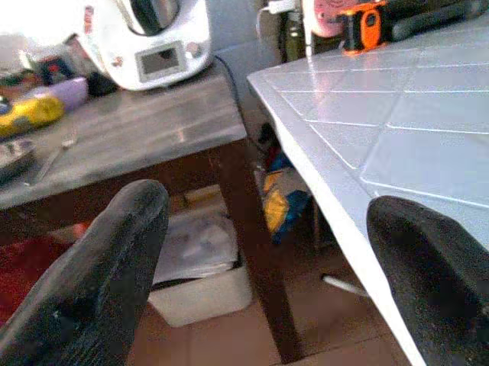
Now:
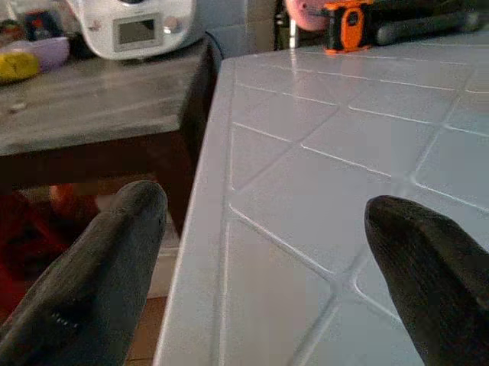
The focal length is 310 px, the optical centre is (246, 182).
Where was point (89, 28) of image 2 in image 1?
[113, 64]
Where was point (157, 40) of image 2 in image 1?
[181, 65]
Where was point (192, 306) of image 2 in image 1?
hidden
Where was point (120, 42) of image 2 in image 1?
[145, 73]
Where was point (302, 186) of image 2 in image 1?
[417, 154]
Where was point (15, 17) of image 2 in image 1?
[30, 67]
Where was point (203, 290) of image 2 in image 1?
hidden
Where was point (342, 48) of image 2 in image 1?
[363, 48]
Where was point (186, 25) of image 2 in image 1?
[207, 48]
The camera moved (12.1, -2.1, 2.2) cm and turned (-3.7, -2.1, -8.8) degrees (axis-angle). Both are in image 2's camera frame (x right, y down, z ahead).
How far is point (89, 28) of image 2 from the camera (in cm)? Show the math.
Same point in image 1: (113, 64)
Lens distortion: small
Corrected for the turn = (113, 64) rotated by (3.7, 2.1, 8.8) degrees = (144, 24)
Parallax in x = 144 − 89 = 55 px
Pixels from centre = 144 − 246 = -102 px
Depth = (focal length × move right − pixels from centre × move ahead) / parallax = (310 × 12.1 − (-102) × 2.2) / 55 = (3751 − (-224.4)) / 55 = 3975.4 / 55 = 72.3 cm
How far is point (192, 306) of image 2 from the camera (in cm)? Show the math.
Same point in image 1: hidden, so can't triangulate
Estimated depth ≈ 16.6 cm
